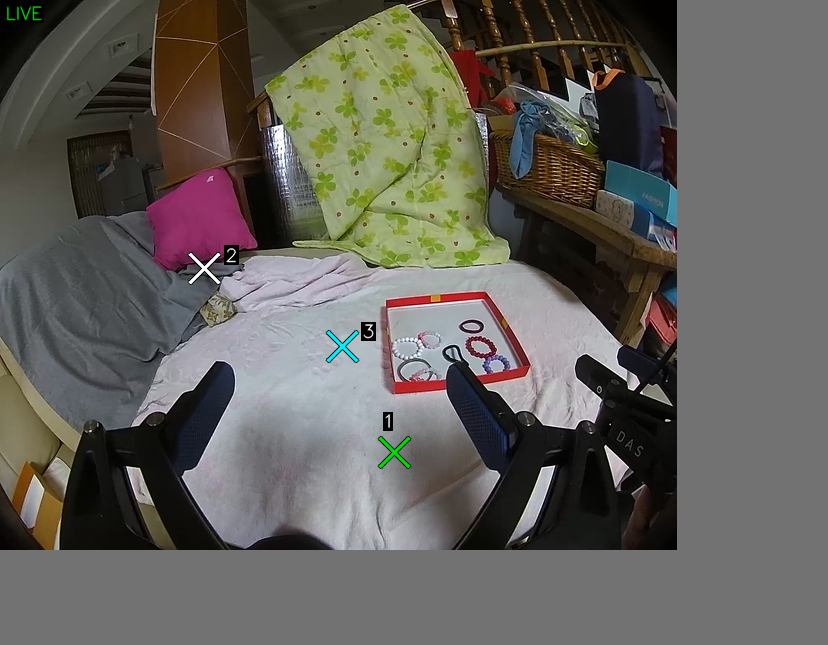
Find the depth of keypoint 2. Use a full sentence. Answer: Keypoint 2 lies at roughly 32.1 inches from the camera.
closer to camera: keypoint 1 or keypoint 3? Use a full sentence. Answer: Between keypoint 1 and keypoint 3, the one more in the foreground is keypoint 1.
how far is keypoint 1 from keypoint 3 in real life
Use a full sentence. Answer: Taking depth into account, keypoint 3 and keypoint 1 are 10.4 inches apart.
